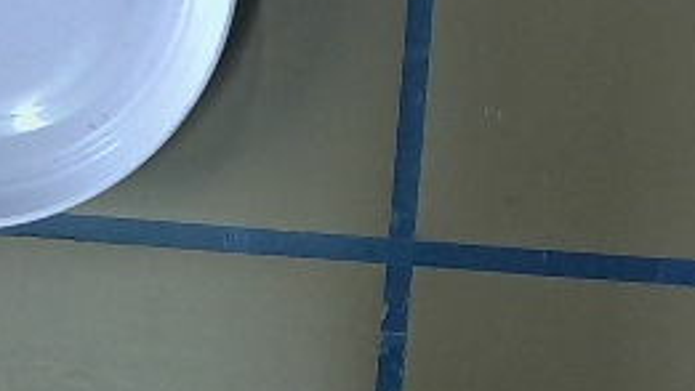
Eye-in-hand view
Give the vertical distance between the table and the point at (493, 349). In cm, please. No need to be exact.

roughly 0 centimetres

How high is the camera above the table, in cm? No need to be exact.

roughly 46 centimetres

